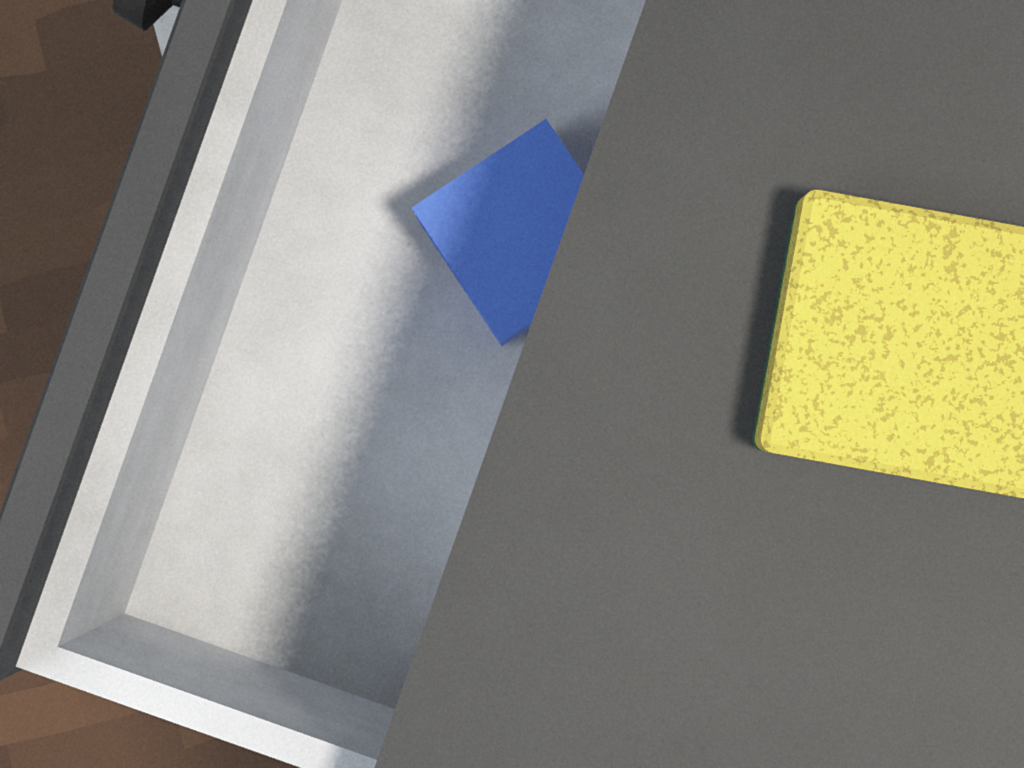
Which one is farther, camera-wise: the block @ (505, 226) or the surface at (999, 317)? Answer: block @ (505, 226)
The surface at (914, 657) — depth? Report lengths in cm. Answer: 65.0
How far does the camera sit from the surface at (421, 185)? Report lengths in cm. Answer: 81.6
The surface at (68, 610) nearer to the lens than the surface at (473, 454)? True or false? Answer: True.
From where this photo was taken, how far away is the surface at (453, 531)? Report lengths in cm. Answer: 81.4
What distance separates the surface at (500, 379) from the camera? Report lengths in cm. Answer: 81.5
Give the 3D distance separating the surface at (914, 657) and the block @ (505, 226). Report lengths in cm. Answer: 18.7
